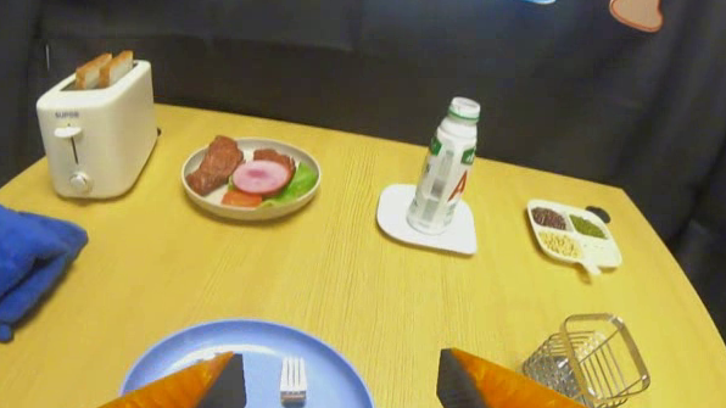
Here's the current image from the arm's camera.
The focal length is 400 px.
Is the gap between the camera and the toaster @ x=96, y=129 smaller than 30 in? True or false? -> true
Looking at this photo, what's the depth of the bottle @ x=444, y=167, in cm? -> 47.3
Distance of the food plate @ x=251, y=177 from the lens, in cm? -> 53.6
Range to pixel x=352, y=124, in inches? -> 29.9
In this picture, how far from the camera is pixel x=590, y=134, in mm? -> 693
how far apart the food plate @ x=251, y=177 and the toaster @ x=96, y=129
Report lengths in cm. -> 22.5
